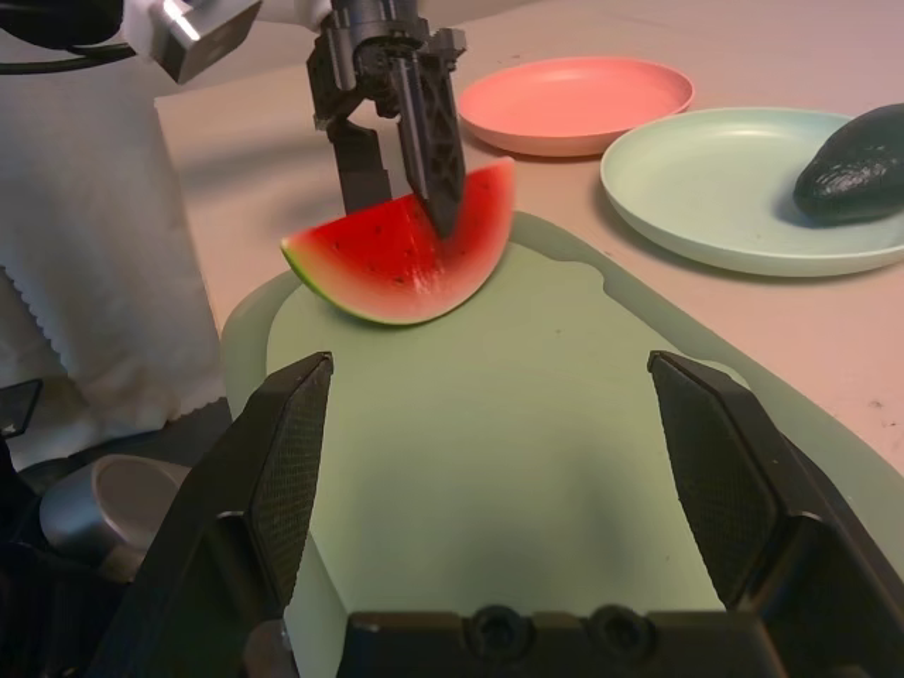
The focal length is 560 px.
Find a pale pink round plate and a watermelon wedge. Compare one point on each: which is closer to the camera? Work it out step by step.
Pale pink round plate: at (557, 106), depth ~ 46.2 cm
Watermelon wedge: at (377, 262), depth ~ 26.0 cm
Comparison: 26.0 < 46.2
Closer to the camera: watermelon wedge
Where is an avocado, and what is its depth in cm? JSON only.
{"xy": [852, 182], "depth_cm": 28.5}
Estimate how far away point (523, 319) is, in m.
0.272
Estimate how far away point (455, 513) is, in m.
0.203
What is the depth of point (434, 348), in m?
0.265
